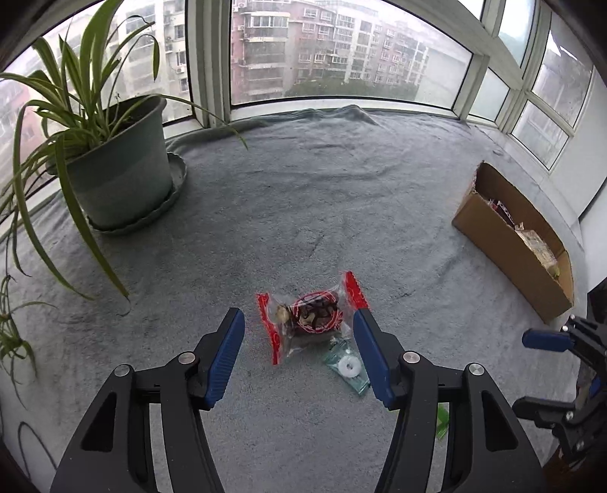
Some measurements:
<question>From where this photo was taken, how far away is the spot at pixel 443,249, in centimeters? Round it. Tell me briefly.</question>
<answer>The spot at pixel 443,249 sits 25 cm from the camera.</answer>
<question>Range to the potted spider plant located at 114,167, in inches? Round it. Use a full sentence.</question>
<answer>Relative to the camera, the potted spider plant located at 114,167 sits at a depth of 6 in.</answer>
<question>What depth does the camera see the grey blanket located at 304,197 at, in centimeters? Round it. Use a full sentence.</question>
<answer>Seen from the camera, the grey blanket located at 304,197 lies at a depth of 27 cm.</answer>
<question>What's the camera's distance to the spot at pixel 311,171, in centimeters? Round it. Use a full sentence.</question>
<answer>From the viewpoint of this photo, the spot at pixel 311,171 is 30 cm away.</answer>
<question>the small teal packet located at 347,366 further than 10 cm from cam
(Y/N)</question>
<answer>Y</answer>
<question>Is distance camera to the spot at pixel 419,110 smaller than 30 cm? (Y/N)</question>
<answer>N</answer>
